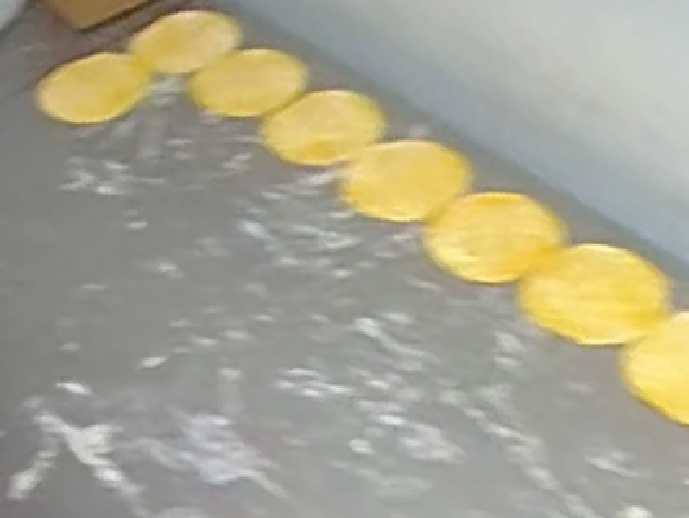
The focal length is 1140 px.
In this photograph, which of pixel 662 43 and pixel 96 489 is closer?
pixel 96 489

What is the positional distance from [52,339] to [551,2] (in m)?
0.420

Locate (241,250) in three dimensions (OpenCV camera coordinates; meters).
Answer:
(-0.071, -0.006, 0.783)

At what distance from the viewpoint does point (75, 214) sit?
32.05 inches

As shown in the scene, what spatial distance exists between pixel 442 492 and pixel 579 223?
28.8 centimetres

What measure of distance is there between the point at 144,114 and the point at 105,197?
0.099m

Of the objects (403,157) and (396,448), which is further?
(403,157)

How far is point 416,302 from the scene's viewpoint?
2.436 ft

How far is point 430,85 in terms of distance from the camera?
86.0 cm

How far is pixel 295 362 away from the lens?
0.717 metres

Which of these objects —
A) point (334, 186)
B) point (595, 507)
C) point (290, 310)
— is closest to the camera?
point (595, 507)

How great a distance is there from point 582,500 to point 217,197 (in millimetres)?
334

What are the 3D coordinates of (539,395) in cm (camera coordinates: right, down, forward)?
(11.8, 8.2, 69.0)

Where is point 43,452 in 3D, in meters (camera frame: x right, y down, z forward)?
(-0.179, 0.114, 0.674)

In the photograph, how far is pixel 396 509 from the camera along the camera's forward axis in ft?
2.097

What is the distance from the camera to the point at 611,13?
0.805 meters

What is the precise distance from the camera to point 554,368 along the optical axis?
0.704m

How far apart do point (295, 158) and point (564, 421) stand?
0.289 meters

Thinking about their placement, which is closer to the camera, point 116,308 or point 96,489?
point 96,489

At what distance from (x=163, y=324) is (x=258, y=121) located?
20.6 cm

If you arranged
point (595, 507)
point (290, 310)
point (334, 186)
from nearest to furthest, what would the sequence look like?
point (595, 507) → point (290, 310) → point (334, 186)

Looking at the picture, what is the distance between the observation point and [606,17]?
80.6cm

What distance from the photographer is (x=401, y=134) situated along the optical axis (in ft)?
2.787
